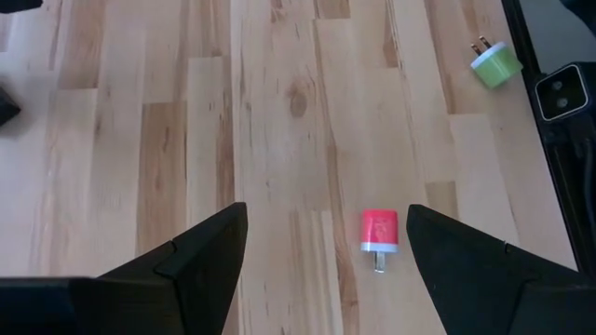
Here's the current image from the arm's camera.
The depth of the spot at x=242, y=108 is 11.9 inches.
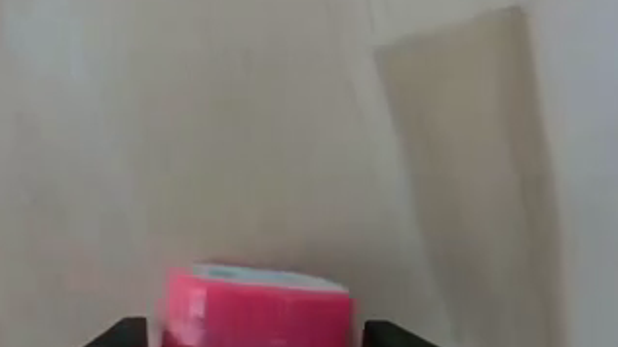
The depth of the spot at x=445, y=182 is 5.1 inches.
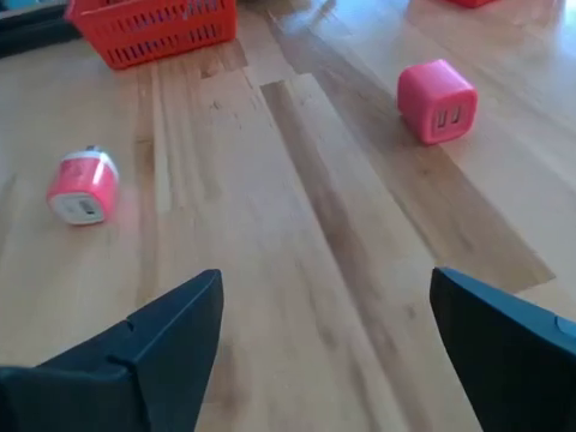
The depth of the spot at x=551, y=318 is 2.9 inches.
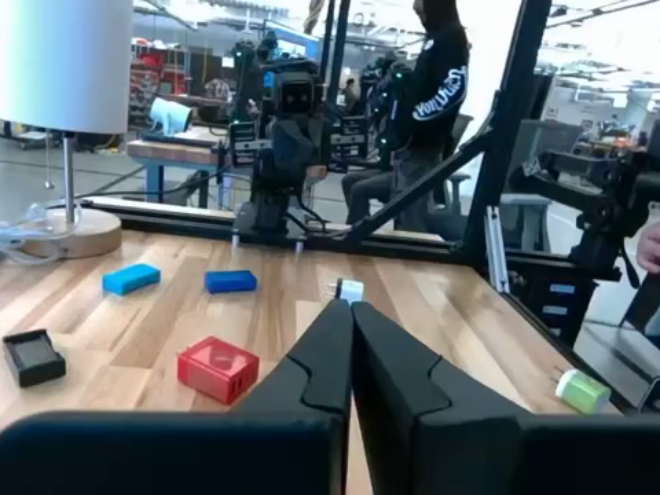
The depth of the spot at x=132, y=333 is 15.4 inches.
